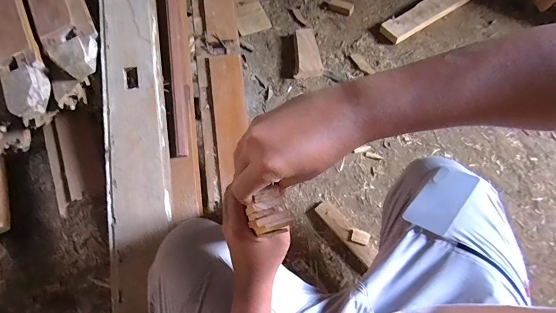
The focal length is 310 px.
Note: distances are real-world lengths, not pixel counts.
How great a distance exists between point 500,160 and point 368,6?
2.487 feet

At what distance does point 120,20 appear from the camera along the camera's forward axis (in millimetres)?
796

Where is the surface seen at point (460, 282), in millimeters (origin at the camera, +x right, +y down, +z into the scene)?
(276, 190, 472)

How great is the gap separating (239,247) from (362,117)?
0.806 feet

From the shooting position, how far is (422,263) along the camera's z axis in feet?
1.649

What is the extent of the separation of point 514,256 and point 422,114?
398mm

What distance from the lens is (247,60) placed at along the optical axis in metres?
1.164

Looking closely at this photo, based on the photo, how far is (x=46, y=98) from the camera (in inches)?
28.97

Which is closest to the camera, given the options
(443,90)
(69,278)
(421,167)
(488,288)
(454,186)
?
(443,90)

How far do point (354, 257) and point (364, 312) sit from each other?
14.74 inches

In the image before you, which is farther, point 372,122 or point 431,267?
point 431,267

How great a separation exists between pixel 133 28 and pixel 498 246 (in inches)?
35.78

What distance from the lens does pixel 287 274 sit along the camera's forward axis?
56.5cm

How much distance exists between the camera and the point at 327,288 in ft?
2.710

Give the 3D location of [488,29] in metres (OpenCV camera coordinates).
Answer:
(0.794, -0.478, 1.180)

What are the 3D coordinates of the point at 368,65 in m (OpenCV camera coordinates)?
(0.329, -0.333, 1.142)

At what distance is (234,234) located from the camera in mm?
415

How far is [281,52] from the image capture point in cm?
117.0

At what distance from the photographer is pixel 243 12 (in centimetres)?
126.5

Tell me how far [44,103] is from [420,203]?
2.770ft

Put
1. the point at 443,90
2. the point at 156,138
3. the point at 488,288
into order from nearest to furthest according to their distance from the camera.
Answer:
1. the point at 443,90
2. the point at 488,288
3. the point at 156,138

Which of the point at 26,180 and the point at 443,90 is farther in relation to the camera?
the point at 26,180
